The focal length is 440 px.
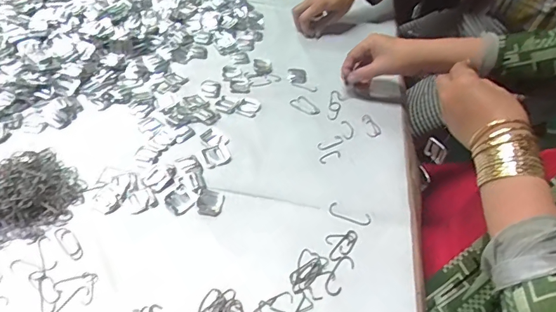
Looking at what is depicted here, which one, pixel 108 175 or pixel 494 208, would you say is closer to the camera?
pixel 494 208

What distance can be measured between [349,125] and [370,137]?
1.48 inches

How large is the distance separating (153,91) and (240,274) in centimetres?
33.9

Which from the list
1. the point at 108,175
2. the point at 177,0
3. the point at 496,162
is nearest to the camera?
the point at 496,162

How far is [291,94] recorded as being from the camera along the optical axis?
0.69 metres

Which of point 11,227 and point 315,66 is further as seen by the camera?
point 315,66

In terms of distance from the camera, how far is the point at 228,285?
457 mm

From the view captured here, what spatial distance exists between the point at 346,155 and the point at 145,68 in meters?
0.35

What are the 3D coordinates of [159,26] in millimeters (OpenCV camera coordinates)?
(-215, -234, 790)

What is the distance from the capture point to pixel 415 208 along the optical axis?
0.55 metres

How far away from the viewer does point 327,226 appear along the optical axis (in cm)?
52.1

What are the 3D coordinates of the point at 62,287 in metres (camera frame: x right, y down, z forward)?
(-0.218, 0.133, 0.441)

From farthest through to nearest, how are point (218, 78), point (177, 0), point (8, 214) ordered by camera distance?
1. point (177, 0)
2. point (218, 78)
3. point (8, 214)

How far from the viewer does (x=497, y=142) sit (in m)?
0.42

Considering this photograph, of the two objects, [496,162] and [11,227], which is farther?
[11,227]

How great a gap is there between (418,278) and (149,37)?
584 mm

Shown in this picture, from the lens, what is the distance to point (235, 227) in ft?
1.68

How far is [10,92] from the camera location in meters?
0.62

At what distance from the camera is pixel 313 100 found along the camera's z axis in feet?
2.27

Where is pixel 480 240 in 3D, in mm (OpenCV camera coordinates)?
(235, 98, 505)

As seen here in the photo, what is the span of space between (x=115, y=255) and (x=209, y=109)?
0.26 m

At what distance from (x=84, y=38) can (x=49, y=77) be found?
3.82 inches

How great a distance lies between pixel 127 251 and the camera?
1.561ft
